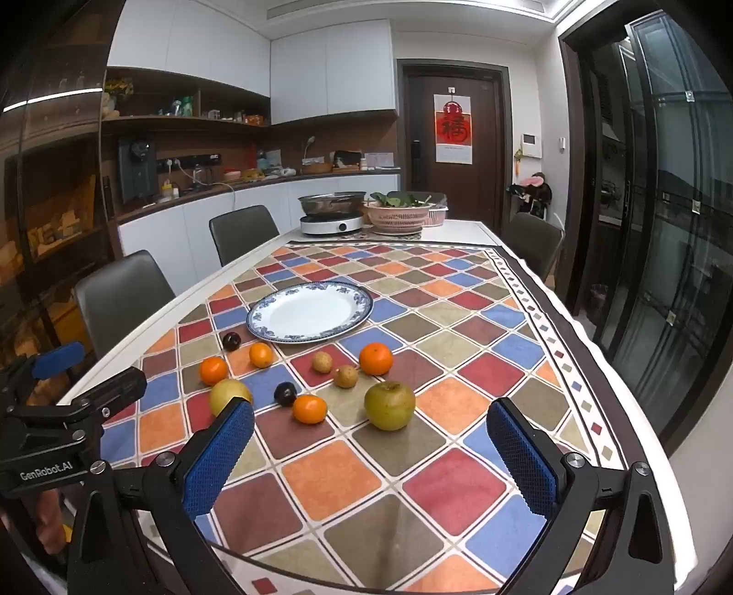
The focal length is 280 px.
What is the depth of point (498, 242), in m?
0.909
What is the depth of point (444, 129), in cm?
204.0
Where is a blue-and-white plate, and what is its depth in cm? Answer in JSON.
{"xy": [309, 312], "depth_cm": 48.0}
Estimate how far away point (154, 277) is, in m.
0.803
